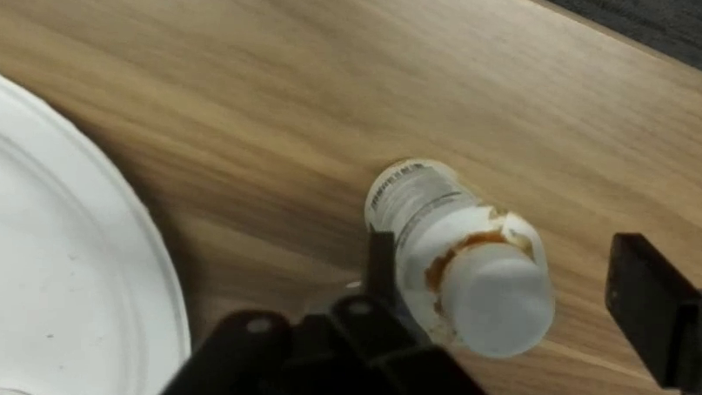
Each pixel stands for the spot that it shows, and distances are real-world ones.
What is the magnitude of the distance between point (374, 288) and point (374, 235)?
2.7cm

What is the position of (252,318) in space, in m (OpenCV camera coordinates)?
(-0.018, 0.022, 0.117)

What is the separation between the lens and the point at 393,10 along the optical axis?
0.751 feet

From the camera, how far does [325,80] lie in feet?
0.762

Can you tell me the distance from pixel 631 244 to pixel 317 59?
128 mm

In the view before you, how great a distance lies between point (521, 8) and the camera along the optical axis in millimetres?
233

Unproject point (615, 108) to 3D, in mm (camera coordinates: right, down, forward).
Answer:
(105, -35, 246)

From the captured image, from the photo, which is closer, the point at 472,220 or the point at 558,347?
the point at 472,220

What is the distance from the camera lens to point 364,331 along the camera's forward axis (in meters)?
0.115

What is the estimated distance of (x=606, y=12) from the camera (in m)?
1.329

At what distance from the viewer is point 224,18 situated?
224 mm

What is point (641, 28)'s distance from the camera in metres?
1.345

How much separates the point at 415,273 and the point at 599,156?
11.5 centimetres

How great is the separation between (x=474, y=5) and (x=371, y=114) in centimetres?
5.5

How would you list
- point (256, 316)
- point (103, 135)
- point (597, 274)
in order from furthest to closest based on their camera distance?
point (597, 274) > point (103, 135) > point (256, 316)

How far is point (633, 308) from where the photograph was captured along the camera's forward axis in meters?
0.147

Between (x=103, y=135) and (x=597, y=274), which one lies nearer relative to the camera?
(x=103, y=135)
